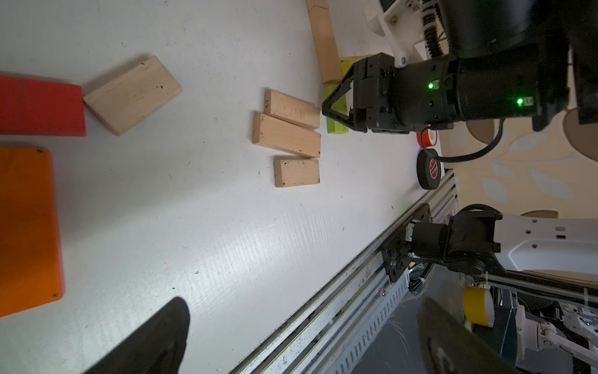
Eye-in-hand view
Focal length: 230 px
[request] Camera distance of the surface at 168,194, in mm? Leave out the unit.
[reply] 194
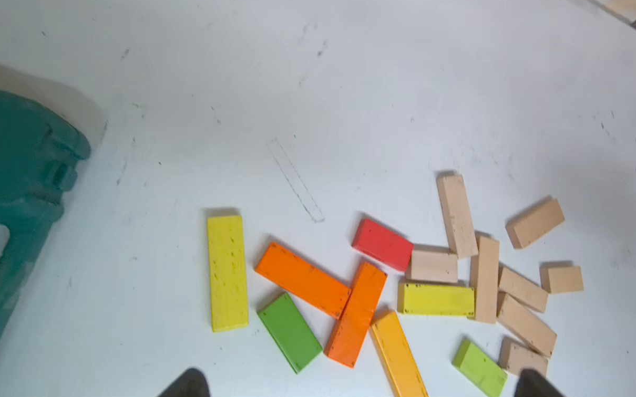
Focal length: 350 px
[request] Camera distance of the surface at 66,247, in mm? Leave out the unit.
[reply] 298
